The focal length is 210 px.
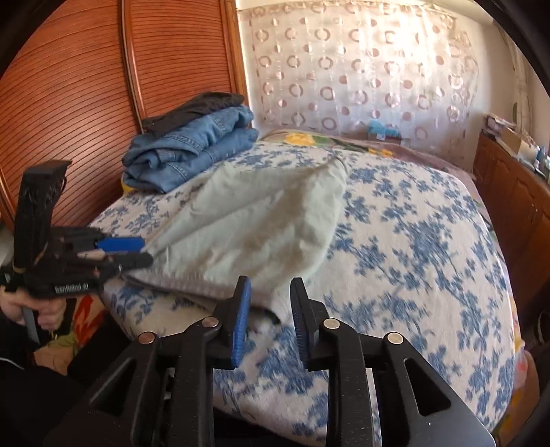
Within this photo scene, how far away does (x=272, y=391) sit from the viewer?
0.383ft

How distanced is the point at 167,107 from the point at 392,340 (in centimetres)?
110.8

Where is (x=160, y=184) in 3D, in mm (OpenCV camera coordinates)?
(-198, -80, 346)

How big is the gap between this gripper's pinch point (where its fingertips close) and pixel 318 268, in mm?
81

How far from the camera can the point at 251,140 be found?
0.478m

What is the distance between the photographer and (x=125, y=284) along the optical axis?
203 millimetres

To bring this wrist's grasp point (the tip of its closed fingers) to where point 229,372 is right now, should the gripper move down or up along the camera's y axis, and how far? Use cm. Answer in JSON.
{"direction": "down", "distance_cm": 7.1}

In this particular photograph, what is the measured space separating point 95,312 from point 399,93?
238.4 centimetres

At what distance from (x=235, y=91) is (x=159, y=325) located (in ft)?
4.669

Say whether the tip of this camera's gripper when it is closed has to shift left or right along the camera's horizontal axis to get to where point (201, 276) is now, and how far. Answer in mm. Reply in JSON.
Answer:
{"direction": "left", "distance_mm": 64}

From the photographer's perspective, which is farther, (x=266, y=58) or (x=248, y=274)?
(x=266, y=58)

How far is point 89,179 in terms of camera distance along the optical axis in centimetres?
61.2

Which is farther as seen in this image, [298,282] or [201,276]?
[201,276]

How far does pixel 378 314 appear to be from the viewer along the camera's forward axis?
0.499ft

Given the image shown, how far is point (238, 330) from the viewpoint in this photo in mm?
76

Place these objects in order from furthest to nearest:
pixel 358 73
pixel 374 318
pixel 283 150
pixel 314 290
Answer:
pixel 358 73 → pixel 283 150 → pixel 314 290 → pixel 374 318

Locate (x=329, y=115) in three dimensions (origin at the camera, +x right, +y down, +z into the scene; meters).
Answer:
(0.598, -1.108, 1.820)

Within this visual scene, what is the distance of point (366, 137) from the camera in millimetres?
1776

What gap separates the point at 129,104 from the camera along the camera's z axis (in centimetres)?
66.6

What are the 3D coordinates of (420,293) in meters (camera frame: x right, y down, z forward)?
(0.143, 0.062, 0.156)

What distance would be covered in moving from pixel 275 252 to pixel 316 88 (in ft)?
6.842

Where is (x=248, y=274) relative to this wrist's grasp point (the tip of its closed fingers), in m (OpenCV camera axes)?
(-0.020, 0.005, 0.057)

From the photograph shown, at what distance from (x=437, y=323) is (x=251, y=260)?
0.618 feet

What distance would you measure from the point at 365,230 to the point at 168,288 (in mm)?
223

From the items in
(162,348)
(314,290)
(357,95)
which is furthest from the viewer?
(357,95)

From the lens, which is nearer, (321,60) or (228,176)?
(228,176)

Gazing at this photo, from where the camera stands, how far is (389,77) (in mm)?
1297
